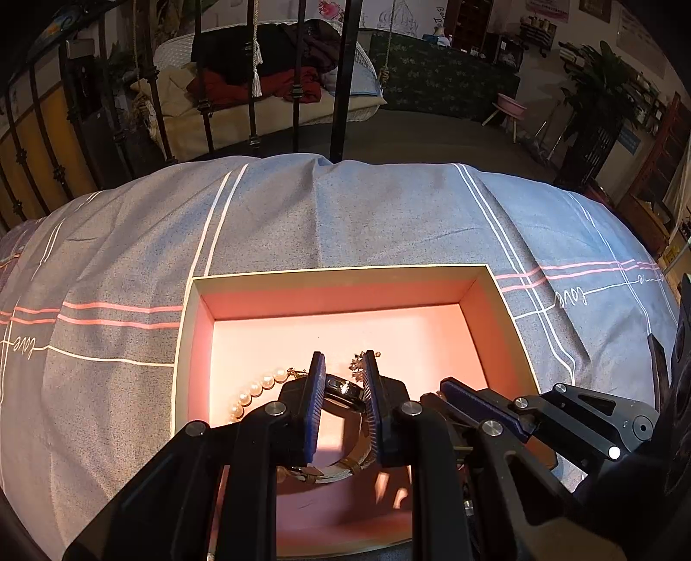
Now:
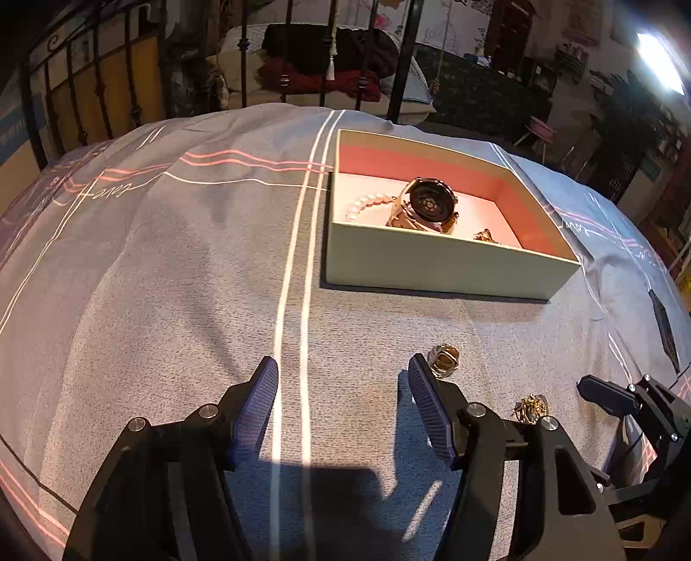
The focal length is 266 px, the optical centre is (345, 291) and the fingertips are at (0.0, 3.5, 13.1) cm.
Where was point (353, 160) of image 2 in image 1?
[232, 304]
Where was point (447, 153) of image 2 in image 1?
[376, 273]
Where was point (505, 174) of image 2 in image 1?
[476, 272]
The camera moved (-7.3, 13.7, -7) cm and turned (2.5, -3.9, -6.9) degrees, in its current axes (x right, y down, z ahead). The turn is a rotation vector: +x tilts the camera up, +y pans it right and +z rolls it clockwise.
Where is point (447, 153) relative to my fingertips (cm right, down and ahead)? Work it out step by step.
Match in image 1: (376, 273)
Lens distortion: too large to triangulate
Depth ≈ 22.8 cm
Right of the camera ≈ 10.3 cm
Down from the camera ≈ -13.9 cm
Offset = (right, down, depth) - fingertips = (10.3, -13.9, 22.8) - (0.0, 3.5, 13.1) = (10.3, -17.4, 9.7) cm
Between the fingers? no
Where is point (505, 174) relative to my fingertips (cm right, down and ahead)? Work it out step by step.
Match in image 1: (476, 272)
Lens distortion: too large to triangulate
Depth ≈ 23.7 cm
Right of the camera ≈ 18.0 cm
Down from the camera ≈ -13.1 cm
Offset = (right, down, depth) - fingertips = (18.0, -13.1, 23.7) - (0.0, 3.5, 13.1) = (18.0, -16.6, 10.6) cm
Between the fingers? no
